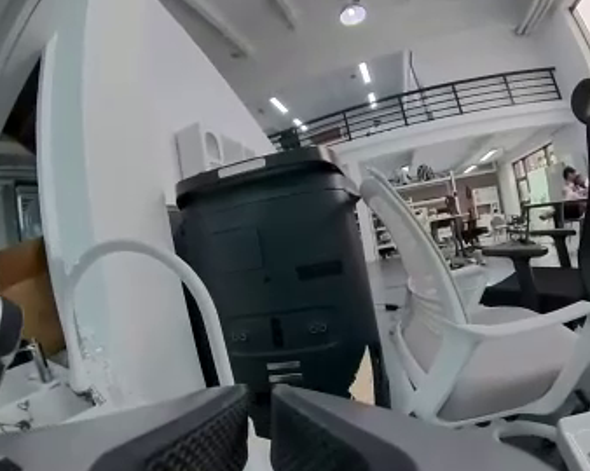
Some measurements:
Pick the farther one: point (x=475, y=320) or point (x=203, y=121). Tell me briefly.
Point (x=203, y=121), by depth.
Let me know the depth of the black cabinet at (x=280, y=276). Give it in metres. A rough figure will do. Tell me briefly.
Maybe 0.7 meters.
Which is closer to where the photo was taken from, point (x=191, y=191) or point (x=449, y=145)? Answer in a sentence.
Point (x=191, y=191) is closer.
